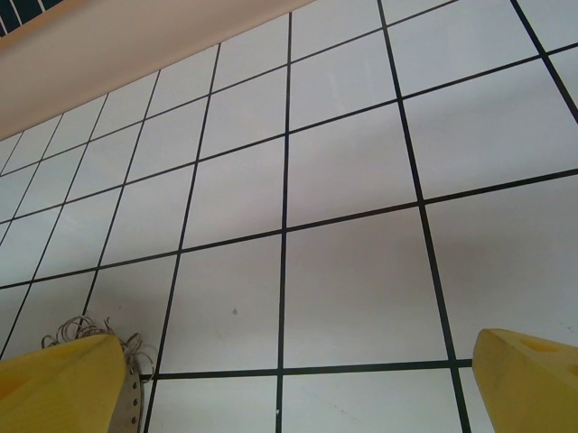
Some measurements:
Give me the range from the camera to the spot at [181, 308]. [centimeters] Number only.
27.8
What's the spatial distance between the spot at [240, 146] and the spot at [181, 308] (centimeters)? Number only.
15.8
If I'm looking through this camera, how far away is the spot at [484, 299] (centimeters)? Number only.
19.3
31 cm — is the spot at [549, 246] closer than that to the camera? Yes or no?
yes
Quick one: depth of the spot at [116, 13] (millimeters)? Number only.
463
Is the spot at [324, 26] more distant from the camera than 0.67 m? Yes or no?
no
